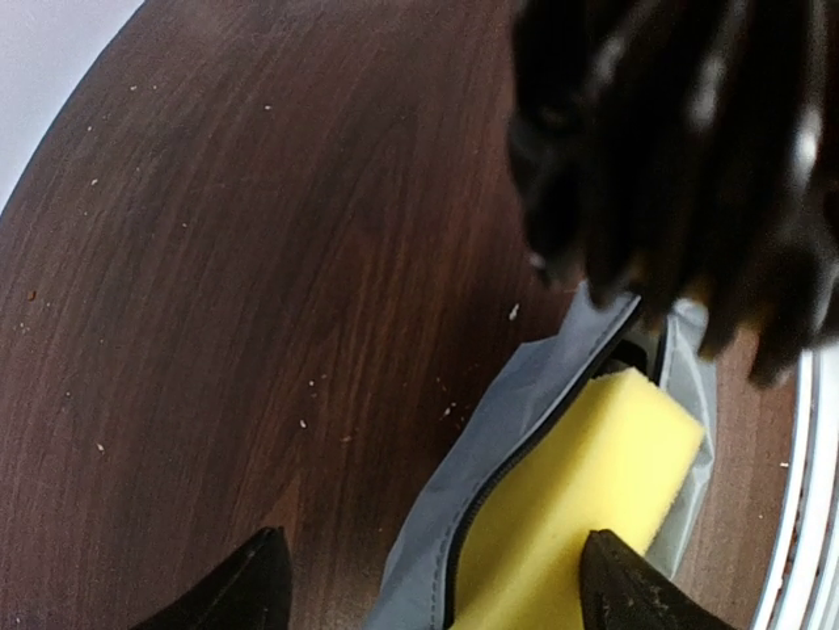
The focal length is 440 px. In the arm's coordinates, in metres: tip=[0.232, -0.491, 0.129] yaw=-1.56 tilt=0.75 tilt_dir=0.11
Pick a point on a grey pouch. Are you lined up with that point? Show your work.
Grey pouch: pixel (601, 337)
Where the gripper would land, going straight down: (435, 557)
Gap right in the image ≈ 0.045 m
Gap up in the image ≈ 0.055 m
Image right, in the arm's axes = (cos(yaw), sin(yaw)) = (cos(-1.56), sin(-1.56)) = (0.011, -1.000)
Image up, in the arm's axes = (-sin(yaw), cos(yaw)) = (1.000, 0.011)
Move = gap right × image right + gap up × image up = 0.045 × (0.011, -1.000) + 0.055 × (1.000, 0.011) = (0.055, -0.044) m
Target = tip + move = (0.232, -0.491) + (0.055, -0.044) = (0.287, -0.535) m
Distance to move = √(0.055² + (-0.044)²) = 0.070 m
Lined up (within 0.02 m)? 0.070 ≥ 0.02, so no
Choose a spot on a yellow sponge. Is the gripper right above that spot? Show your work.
Yellow sponge: pixel (610, 469)
Where the gripper would land, going straight down: (435, 557)
Gap right in the image ≈ 0.040 m
Gap up in the image ≈ 0.020 m
Image right, in the arm's axes = (cos(yaw), sin(yaw)) = (cos(-1.56), sin(-1.56)) = (0.011, -1.000)
Image up, in the arm's axes = (-sin(yaw), cos(yaw)) = (1.000, 0.011)
Move = gap right × image right + gap up × image up = 0.040 × (0.011, -1.000) + 0.020 × (1.000, 0.011) = (0.020, -0.040) m
Target = tip + move = (0.232, -0.491) + (0.020, -0.040) = (0.252, -0.531) m
Distance to move = √(0.020² + (-0.040)²) = 0.045 m
Lined up (within 0.02 m)? 0.045 ≥ 0.02, so no
